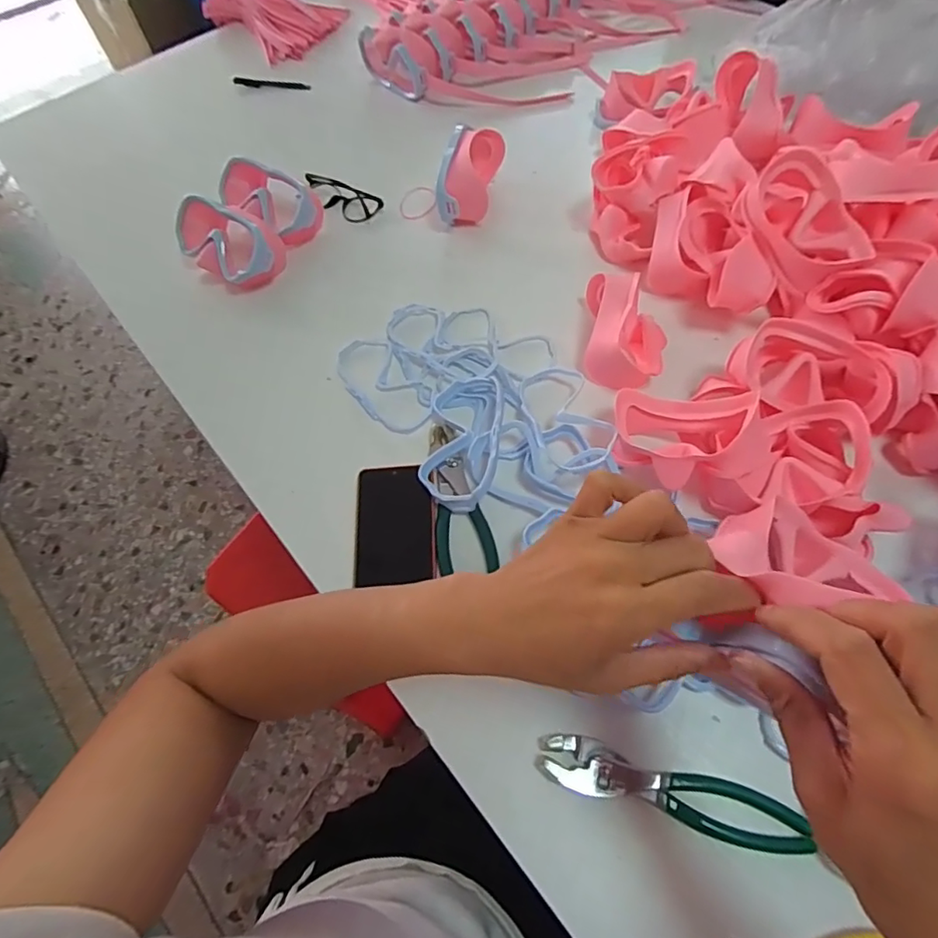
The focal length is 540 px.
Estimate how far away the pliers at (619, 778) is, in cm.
41.1
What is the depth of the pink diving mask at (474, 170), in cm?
72.0
